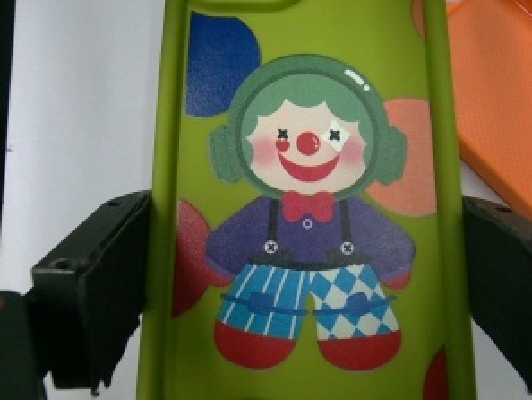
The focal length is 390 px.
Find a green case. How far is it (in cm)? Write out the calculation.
Pixel: (307, 273)
Edges: (154, 184), (459, 184)
Apparent span = 459 − 154 = 305 px
Real span ≈ 6.5 cm
Depth = focal length × real span / apparent span = 390 × 6.5 / 305 = 8.3 cm
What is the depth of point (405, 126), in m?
0.086
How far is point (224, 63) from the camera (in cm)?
9.0
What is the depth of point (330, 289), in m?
0.080
